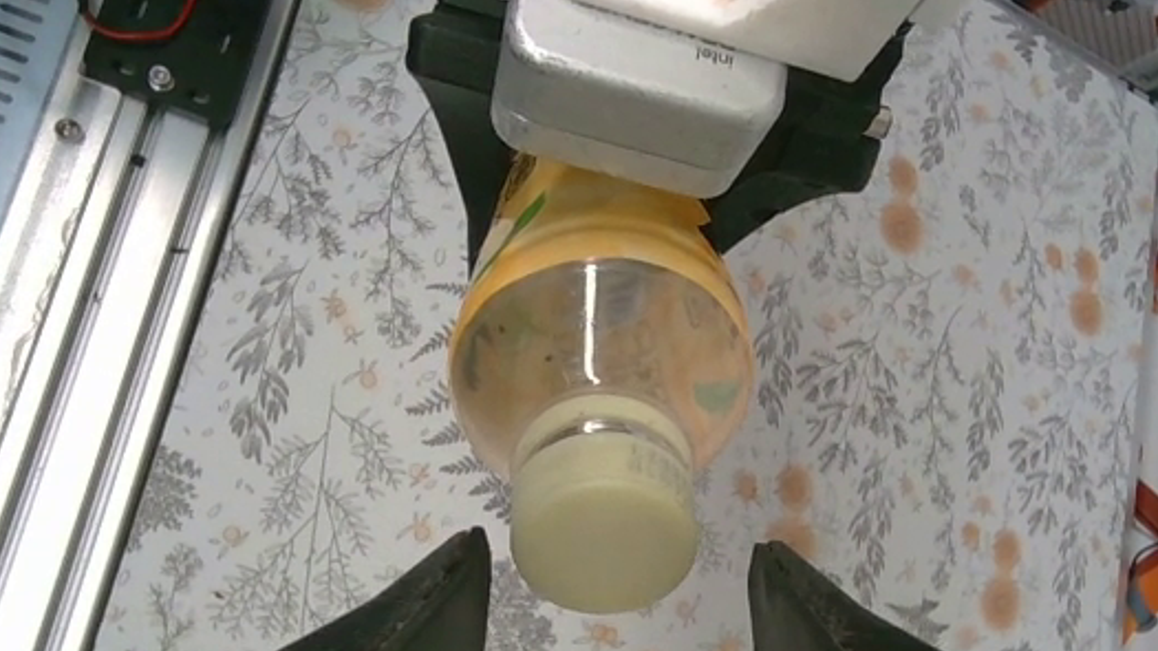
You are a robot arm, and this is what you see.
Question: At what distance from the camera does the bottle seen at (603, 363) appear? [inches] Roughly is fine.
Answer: approx. 6 in

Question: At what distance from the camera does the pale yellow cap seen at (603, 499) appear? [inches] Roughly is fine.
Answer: approx. 5 in

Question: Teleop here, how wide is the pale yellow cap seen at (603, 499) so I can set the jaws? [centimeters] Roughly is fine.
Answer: approx. 3 cm

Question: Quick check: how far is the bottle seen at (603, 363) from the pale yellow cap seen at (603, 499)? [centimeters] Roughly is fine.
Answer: approx. 3 cm

